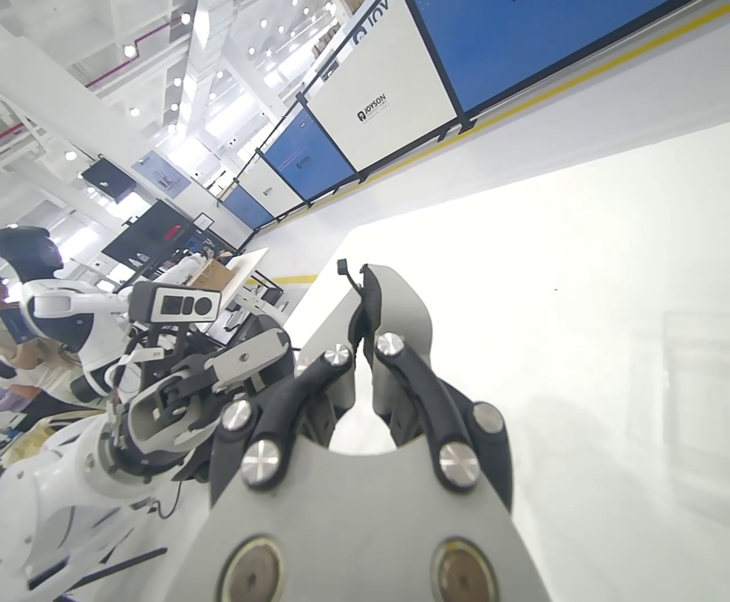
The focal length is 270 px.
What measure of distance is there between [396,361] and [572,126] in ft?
6.47

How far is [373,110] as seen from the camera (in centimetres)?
239.7

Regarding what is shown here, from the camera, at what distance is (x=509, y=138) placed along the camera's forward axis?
1734 millimetres

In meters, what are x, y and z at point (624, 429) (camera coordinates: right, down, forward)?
(0.189, 0.107, 0.191)

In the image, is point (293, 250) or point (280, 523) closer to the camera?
point (280, 523)

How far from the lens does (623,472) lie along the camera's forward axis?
179 millimetres

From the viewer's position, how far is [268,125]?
4550 millimetres

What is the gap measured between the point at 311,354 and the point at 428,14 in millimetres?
2527

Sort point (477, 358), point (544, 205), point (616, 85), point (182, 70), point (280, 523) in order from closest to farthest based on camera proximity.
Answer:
point (280, 523)
point (477, 358)
point (544, 205)
point (616, 85)
point (182, 70)

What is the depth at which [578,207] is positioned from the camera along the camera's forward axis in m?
0.33

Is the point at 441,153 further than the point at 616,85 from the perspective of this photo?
Yes

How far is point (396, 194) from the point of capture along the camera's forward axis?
2.30 m

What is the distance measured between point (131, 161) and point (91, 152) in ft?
1.49

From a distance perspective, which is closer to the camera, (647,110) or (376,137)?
(647,110)

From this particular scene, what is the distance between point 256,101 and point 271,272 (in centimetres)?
333.1

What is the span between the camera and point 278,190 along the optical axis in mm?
3876

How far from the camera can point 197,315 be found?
273 mm

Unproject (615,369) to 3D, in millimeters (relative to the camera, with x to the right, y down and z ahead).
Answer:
(205, 69, 215)

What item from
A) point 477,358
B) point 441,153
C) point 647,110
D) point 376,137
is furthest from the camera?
point 376,137

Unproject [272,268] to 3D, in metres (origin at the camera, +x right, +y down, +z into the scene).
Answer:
(-1.228, -0.240, 3.250)

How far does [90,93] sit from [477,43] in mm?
5385

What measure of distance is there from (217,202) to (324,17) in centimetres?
355.7

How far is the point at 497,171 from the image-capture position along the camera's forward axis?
161.3 cm
